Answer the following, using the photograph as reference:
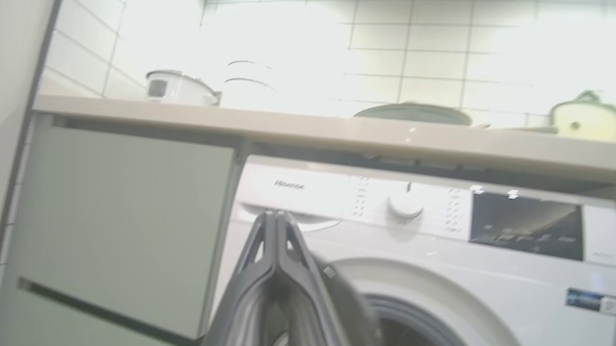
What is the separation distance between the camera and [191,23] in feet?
4.440

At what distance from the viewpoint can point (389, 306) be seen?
508 millimetres

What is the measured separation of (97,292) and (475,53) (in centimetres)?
134.3

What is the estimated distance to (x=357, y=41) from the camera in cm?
126.1

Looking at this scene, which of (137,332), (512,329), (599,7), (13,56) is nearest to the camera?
(512,329)

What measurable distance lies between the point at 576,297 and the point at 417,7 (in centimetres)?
112.0

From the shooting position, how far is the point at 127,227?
0.639m

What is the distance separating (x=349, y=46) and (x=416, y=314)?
3.421 feet

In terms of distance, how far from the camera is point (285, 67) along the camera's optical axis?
130.1 cm

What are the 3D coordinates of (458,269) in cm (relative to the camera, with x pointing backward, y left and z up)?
(-48.5, -23.3, -14.9)

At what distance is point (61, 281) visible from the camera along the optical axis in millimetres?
655

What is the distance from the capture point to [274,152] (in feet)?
2.035

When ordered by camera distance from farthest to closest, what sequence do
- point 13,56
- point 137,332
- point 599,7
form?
point 599,7 > point 13,56 > point 137,332

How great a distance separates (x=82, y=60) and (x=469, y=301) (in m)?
1.115

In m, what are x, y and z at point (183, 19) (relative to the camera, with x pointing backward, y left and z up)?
(-1.300, 0.506, 0.627)

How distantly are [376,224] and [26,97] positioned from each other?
880 millimetres

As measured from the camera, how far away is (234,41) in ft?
4.572

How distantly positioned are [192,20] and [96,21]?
0.507 m

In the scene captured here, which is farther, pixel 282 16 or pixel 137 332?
pixel 282 16

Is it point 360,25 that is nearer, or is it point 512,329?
point 512,329

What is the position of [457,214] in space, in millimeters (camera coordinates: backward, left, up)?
(-510, -238, -67)

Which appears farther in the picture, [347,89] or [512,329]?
[347,89]

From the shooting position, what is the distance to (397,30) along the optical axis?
4.052ft
